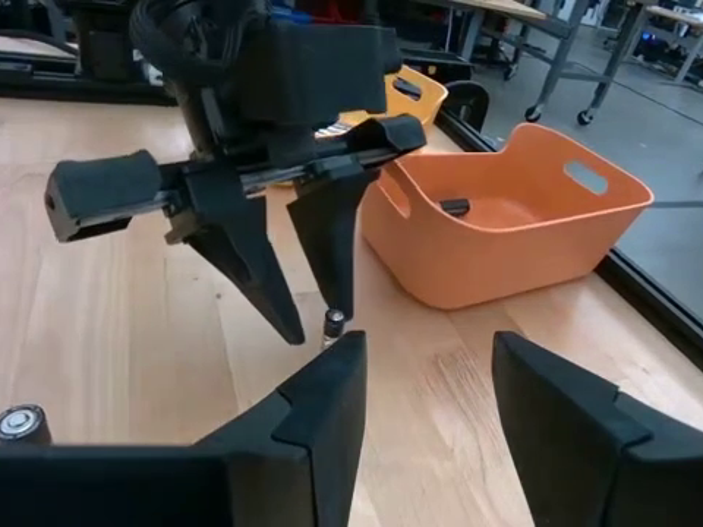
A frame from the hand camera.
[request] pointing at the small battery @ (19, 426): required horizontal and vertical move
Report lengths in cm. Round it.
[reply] Left: 13 centimeters; down: 5 centimeters
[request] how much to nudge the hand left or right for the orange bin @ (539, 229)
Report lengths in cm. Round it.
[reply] Right: 8 centimeters
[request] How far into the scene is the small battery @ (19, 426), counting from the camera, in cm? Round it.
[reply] About 15 centimeters
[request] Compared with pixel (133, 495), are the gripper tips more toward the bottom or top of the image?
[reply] Top
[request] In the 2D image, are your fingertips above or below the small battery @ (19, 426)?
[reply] Above
